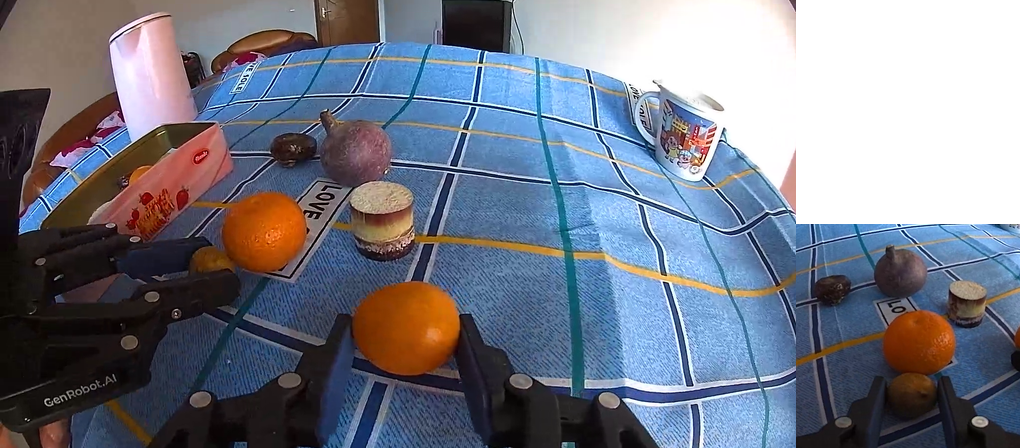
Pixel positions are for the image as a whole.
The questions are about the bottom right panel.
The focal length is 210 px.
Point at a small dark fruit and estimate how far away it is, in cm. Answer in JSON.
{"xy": [832, 289], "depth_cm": 18.6}
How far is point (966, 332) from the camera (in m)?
0.171
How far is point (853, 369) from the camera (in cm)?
14.2
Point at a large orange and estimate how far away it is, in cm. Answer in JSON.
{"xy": [919, 342], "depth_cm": 12.4}
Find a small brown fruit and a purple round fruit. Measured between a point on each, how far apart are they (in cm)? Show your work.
Small brown fruit: pixel (912, 402), depth ≈ 10.9 cm
Purple round fruit: pixel (900, 271), depth ≈ 17.7 cm
Offset in the image plane ≈ 9.0 cm
Depth offset = 17.7 - 10.9 = 6.8 cm
Straight-line distance = √(offset in the image plane² + depth offset²) = √(9.0² + 6.8²) = 11.3 cm
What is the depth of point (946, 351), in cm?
12.9
